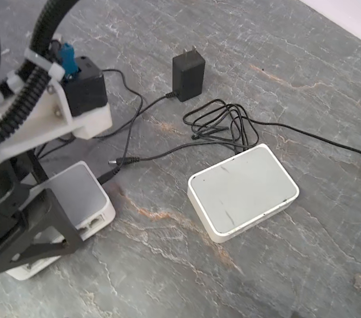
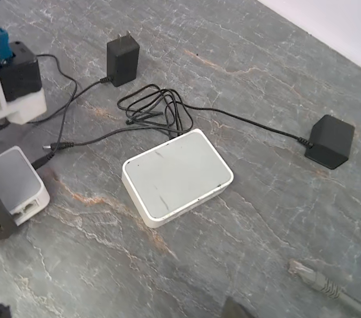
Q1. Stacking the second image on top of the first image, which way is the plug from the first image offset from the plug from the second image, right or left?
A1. right

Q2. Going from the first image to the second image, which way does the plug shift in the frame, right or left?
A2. left

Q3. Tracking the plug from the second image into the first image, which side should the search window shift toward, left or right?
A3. right

